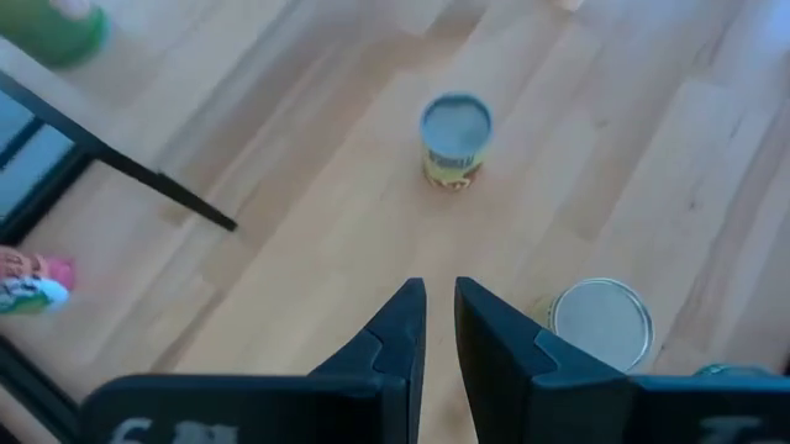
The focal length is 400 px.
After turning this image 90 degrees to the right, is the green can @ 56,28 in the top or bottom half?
top
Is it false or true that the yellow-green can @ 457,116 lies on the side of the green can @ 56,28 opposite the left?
true
